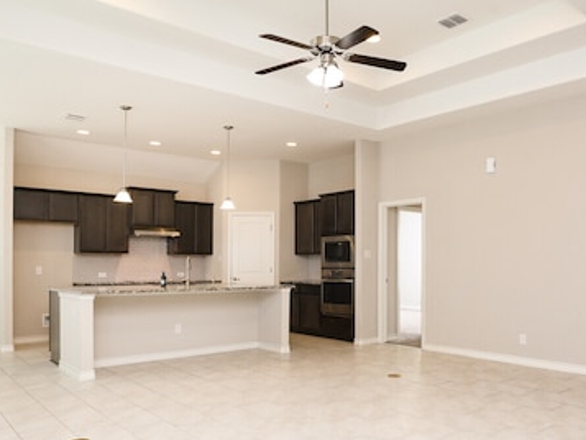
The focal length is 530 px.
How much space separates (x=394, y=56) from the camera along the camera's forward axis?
5.95 metres

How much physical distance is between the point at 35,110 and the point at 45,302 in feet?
10.9

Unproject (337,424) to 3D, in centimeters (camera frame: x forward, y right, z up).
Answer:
(380, 33, -151)

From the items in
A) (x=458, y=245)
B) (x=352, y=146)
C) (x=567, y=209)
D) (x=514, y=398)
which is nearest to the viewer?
(x=514, y=398)

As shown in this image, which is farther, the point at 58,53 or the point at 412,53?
the point at 412,53

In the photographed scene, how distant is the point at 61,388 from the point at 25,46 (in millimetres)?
3011

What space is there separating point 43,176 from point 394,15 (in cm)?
620

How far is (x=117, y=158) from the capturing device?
896 centimetres

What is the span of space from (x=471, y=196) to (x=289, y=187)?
380cm

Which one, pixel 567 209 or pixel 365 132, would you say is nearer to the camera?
pixel 567 209

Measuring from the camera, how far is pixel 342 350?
7.04 m

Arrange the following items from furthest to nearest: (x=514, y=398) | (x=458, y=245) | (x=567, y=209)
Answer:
(x=458, y=245)
(x=567, y=209)
(x=514, y=398)

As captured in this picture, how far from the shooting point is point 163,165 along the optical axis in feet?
31.0

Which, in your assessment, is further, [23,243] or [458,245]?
[23,243]

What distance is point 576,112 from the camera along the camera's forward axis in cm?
548

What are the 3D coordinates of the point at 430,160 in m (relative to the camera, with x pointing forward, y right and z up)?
(7.07, 1.87, 0.80)

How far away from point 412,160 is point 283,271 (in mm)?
3260

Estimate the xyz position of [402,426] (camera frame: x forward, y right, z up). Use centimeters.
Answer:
(370, 81, -151)

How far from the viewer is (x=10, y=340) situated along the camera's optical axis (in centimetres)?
741

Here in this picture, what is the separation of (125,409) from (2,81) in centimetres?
336

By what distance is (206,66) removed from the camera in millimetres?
5555

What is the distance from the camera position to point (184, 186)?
33.1 ft

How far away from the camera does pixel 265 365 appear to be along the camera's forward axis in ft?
19.8
